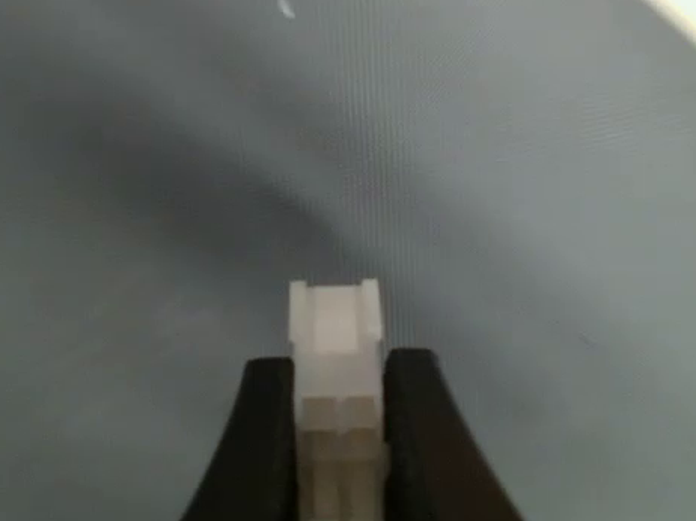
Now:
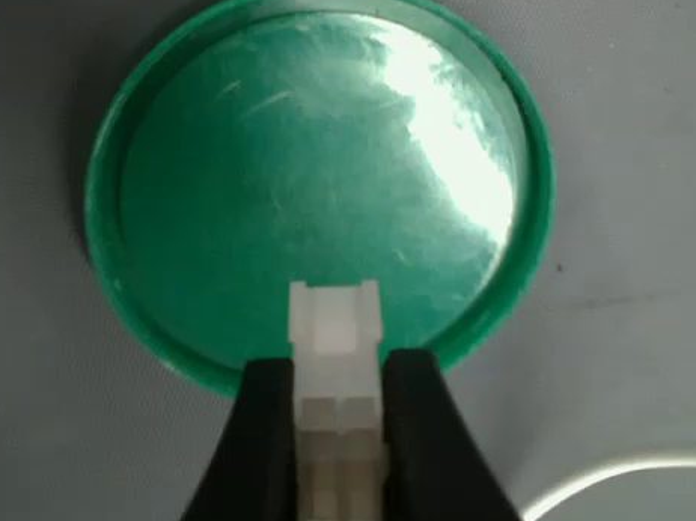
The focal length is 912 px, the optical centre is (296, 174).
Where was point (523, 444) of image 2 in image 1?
out of view
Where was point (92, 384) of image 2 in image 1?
out of view
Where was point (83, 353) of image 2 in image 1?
out of view
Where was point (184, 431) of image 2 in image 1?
out of view
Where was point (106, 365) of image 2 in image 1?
out of view
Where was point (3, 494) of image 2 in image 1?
out of view
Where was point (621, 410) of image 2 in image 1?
out of view
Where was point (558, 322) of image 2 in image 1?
out of view
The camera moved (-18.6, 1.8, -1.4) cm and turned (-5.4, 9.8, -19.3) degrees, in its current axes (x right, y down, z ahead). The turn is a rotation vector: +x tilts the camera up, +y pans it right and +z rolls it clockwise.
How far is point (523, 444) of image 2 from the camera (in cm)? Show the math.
In image 1: out of view, so can't triangulate
Depth by eye ≈ 19.8 cm
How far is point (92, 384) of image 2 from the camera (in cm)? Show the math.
In image 1: out of view, so can't triangulate
Depth by eye ≈ 18.8 cm
